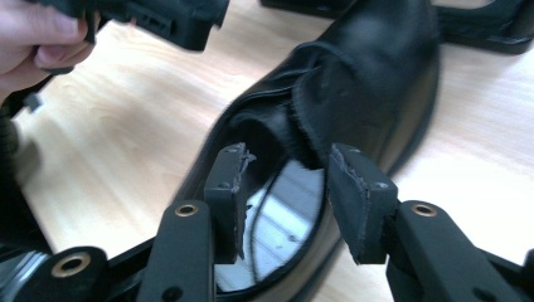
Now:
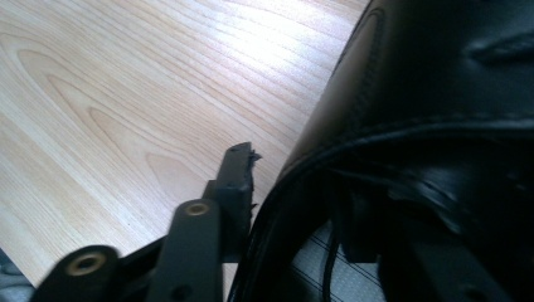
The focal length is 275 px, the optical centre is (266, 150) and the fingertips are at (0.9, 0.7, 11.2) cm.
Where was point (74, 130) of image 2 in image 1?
[122, 161]
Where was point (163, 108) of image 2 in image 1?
[179, 147]
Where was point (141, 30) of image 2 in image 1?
[174, 104]
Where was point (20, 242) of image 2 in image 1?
[65, 236]
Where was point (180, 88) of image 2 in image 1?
[192, 135]
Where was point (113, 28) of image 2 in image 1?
[159, 103]
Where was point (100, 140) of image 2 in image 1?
[136, 166]
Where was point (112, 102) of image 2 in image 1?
[149, 144]
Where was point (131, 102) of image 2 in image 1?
[160, 144]
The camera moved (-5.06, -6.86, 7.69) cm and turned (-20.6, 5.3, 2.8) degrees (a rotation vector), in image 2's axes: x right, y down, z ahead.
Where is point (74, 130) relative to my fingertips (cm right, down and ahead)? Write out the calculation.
In image 1: (122, 161)
Lens distortion: small
With the camera's turn undone = (122, 161) rotated by (20.6, -5.3, -2.8) degrees = (78, 65)
Disparity in y = 65 - 130 = -65 px
Pixels from centre = 65 - 150 = -85 px
Depth = (focal length * move down - pixels from centre * move ahead) / disparity = (275 * (-6.86) - (-85) * 7.69) / (-65) = (-1886.5 - (-653.65)) / (-65) = -1232.85 / (-65) = 19.0 cm
Right of the camera = (x - centre x) * depth / focal length = (74 - 266) * 19.0 / 275 = -13.3 cm
Down from the camera = (y - centre y) * depth / focal length = (130 - 150) * 19.0 / 275 = -1.4 cm
From the fingertips = (right, down, depth) - fingertips = (-13.3, -1.4, 19.0) - (0.9, 0.7, 11.2) = (-14.2, -2.1, 7.8) cm
Between the fingers? no
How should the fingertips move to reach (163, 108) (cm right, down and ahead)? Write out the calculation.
In image 1: (179, 147)
Lens distortion: small
With the camera's turn undone = (179, 147) rotated by (20.6, -5.3, -2.8) degrees = (140, 47)
Disparity in y = 47 - 108 = -61 px
Pixels from centre = 47 - 150 = -103 px
Depth = (focal length * move down - pixels from centre * move ahead) / disparity = (275 * (-6.86) - (-103) * 7.69) / (-61) = (-1886.5 - (-792.07)) / (-61) = -1094.43 / (-61) = 17.9 cm
Right of the camera = (x - centre x) * depth / focal length = (163 - 266) * 17.9 / 275 = -6.7 cm
Down from the camera = (y - centre y) * depth / focal length = (108 - 150) * 17.9 / 275 = -2.7 cm
From the fingertips = (right, down, depth) - fingertips = (-6.7, -2.7, 17.9) - (0.9, 0.7, 11.2) = (-7.6, -3.4, 6.7) cm
Between the fingers? no
